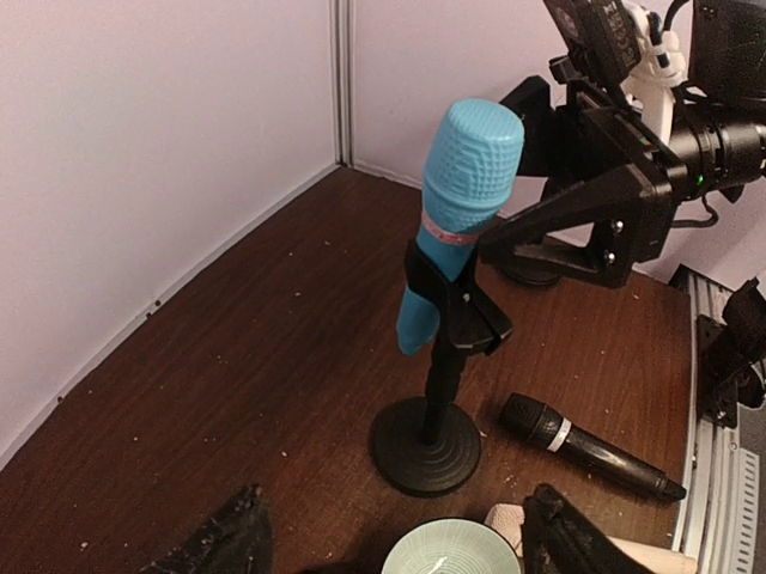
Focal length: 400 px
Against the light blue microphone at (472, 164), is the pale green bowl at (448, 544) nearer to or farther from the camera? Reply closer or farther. farther
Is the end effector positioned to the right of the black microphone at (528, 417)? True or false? false
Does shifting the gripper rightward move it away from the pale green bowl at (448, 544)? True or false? false
